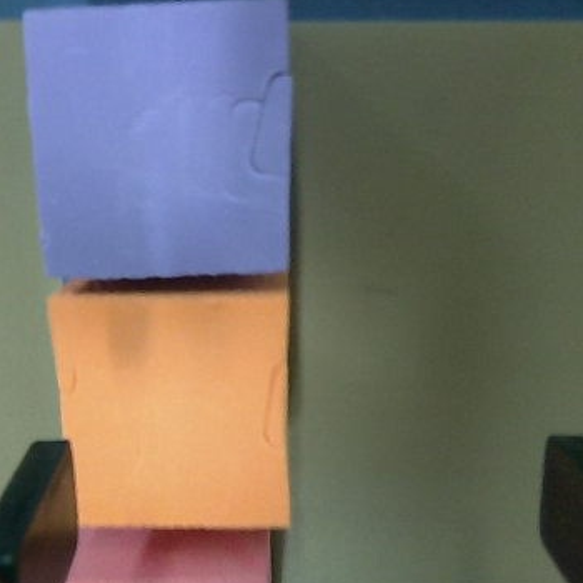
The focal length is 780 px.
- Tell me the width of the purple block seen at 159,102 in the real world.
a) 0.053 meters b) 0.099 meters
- a) 0.053 meters
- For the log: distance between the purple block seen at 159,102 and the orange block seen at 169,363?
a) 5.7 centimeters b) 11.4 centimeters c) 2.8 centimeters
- a) 5.7 centimeters
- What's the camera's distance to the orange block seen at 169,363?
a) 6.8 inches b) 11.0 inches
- a) 6.8 inches
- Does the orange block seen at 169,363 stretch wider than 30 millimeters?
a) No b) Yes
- b) Yes
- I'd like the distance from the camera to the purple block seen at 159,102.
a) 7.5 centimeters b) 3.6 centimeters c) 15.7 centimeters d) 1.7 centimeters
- c) 15.7 centimeters
